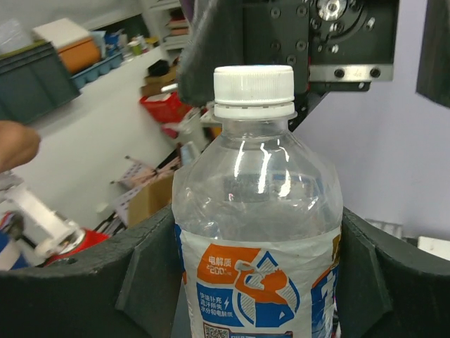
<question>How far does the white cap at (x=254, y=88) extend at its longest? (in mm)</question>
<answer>27</answer>
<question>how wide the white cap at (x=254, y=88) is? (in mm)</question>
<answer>17</answer>
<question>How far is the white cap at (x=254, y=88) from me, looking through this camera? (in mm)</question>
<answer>101</answer>
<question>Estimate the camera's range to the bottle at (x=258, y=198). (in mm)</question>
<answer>99</answer>
